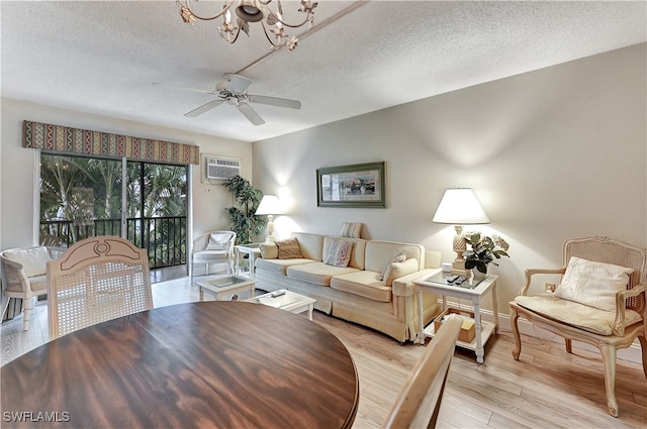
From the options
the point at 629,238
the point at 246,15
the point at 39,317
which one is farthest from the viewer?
the point at 39,317

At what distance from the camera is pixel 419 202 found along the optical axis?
3.44 metres

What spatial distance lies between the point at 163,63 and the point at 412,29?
206 cm

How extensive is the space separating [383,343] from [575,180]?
2.21 m

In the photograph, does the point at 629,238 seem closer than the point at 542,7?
No

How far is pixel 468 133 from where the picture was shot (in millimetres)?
3045

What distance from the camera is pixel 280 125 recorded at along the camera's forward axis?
4512 millimetres

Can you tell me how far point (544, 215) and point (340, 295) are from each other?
6.88ft

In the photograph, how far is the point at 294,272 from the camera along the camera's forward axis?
354 centimetres

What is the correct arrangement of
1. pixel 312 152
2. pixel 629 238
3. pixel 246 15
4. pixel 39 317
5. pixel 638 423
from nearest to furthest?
pixel 246 15, pixel 638 423, pixel 629 238, pixel 39 317, pixel 312 152

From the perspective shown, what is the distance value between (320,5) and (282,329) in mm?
1869

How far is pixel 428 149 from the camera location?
3.34 m

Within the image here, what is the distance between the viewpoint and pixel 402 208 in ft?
11.8

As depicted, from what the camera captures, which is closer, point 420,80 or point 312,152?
point 420,80

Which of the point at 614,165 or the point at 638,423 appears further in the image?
the point at 614,165

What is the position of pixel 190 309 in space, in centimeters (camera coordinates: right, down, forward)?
(-65, 46, 141)

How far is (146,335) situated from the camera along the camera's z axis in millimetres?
1124

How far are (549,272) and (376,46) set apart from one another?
232 cm

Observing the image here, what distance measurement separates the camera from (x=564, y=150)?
2.54 m

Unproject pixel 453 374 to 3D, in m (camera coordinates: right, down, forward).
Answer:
(0.98, 1.21, 2.17)

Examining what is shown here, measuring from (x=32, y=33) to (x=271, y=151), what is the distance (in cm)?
345

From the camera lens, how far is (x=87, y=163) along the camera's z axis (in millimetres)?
3996

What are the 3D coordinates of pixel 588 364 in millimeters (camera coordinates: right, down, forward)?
(2058, 1168, 2234)
